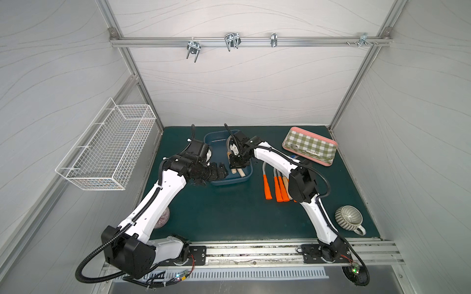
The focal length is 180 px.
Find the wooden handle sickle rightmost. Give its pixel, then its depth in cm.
(241, 173), 99.3 cm
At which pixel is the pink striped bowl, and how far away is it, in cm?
(164, 219), 83.3 cm
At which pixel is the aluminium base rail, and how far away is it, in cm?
(230, 253), 76.3 cm
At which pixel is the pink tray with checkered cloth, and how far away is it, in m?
(318, 148), 1.120 m
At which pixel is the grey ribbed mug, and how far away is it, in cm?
(349, 217), 84.8 cm
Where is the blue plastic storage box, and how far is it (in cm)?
(216, 140), 113.5 cm
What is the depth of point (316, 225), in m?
0.652
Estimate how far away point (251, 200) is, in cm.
91.7
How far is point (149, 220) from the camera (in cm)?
42.1
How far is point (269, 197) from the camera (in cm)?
90.5
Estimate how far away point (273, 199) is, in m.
0.904
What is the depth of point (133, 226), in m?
0.405
